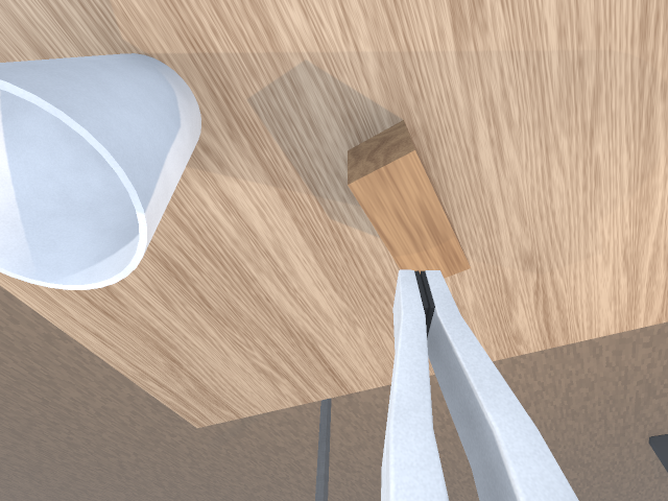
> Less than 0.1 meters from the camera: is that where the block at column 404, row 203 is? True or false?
False.
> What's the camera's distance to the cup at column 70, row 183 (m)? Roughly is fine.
0.19 meters.
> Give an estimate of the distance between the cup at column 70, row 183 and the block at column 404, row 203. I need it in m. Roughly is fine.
0.18 meters.
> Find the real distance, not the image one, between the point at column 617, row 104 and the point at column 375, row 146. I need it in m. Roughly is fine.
0.14 meters.
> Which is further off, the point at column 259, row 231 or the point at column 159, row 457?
The point at column 159, row 457.
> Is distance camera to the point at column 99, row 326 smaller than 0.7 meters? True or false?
True.
